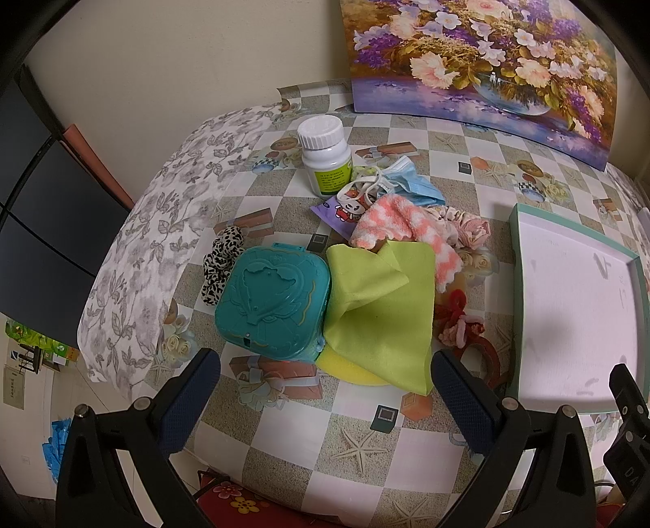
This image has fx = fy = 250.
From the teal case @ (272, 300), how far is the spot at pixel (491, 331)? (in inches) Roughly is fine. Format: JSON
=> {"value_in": 8}
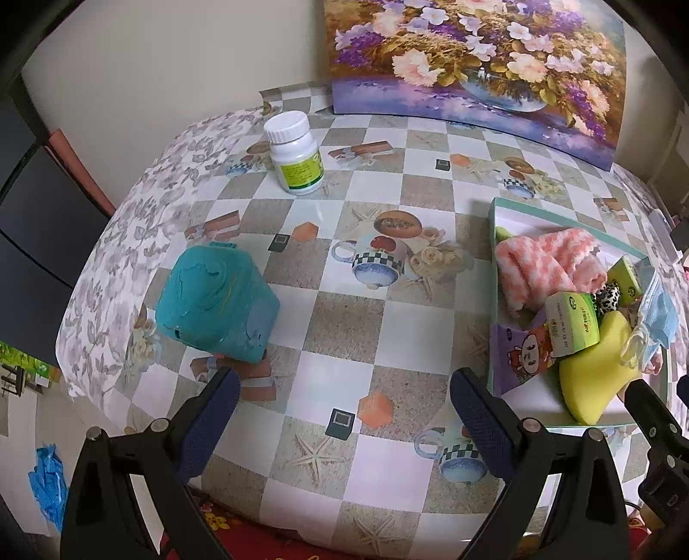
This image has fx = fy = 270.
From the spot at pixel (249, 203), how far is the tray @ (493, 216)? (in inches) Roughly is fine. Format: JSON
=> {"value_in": 12}
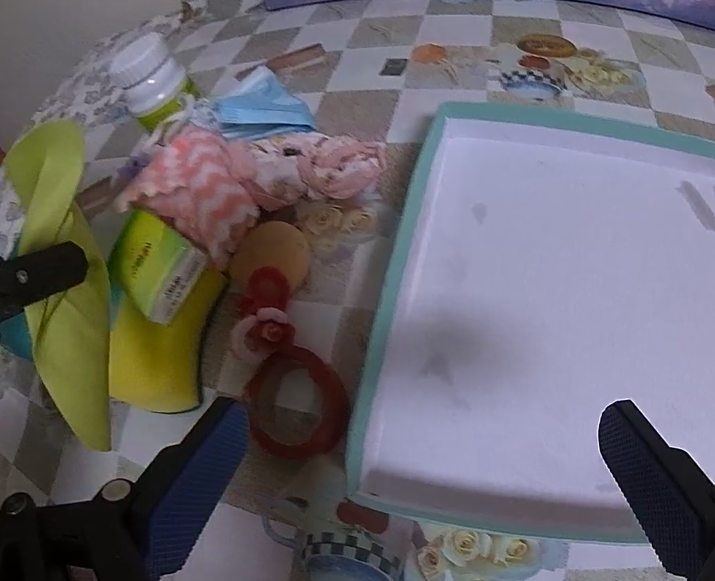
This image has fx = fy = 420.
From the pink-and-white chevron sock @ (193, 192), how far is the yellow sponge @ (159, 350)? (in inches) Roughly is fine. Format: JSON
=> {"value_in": 4}
